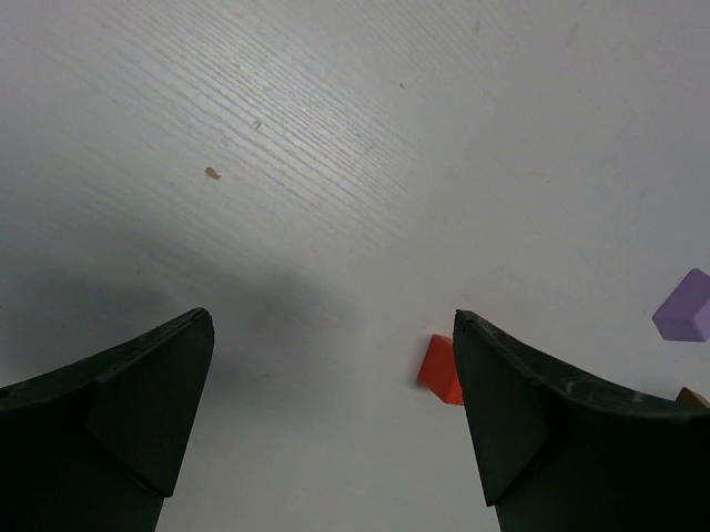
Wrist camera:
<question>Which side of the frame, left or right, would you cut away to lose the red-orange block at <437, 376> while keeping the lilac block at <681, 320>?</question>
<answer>left</answer>
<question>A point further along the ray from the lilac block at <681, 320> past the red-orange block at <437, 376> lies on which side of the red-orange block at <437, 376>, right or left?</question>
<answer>left</answer>
